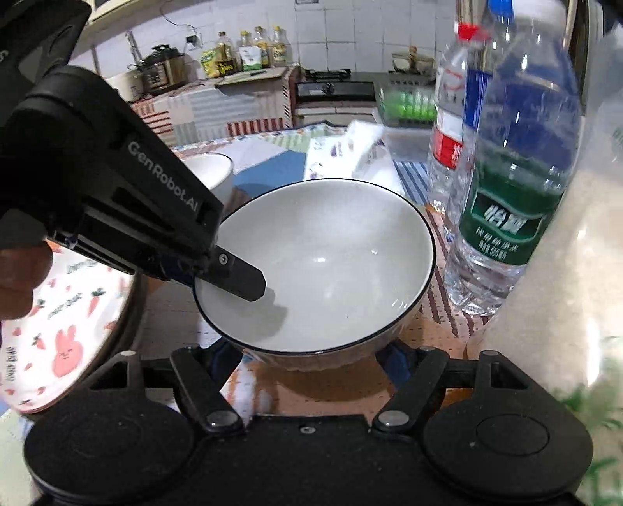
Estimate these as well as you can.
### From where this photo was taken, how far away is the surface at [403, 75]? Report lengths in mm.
About 369 mm

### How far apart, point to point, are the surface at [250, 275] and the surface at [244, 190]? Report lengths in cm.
About 25.2 cm

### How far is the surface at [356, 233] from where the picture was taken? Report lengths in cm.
About 16.2 cm

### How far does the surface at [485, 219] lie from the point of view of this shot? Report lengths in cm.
About 14.8 cm

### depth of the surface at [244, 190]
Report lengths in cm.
About 35.9 cm

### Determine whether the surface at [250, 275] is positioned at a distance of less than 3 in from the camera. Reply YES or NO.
NO

